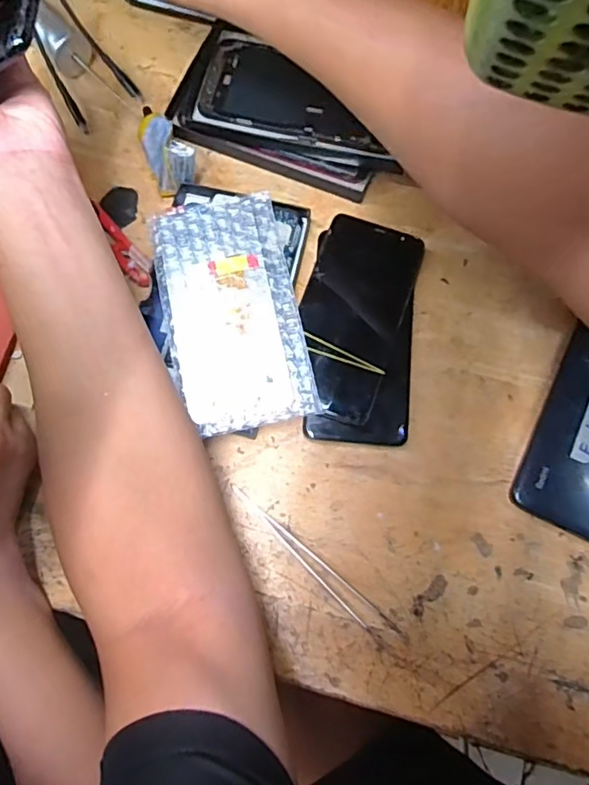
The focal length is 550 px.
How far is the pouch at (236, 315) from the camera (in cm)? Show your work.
Edges: (201, 204), (255, 429)
True size across the line of sight ≈ 16.1 cm
Size in pixels = sqrt((255 - 201)^2 + (429 - 204)^2) = 231 px
Distance from the camera = focal length * true size / size in pixels = 550 * 16.1 / 231 = 38.3 cm
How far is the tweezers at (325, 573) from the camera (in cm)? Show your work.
Edges: (232, 484), (381, 631)
True size across the line of sight ≈ 13.7 cm
Size in pixels = sqrt((381 - 232)^2 + (631 - 484)^2) = 209 px
Distance from the camera = focal length * true size / size in pixels = 550 * 13.7 / 209 = 36.1 cm
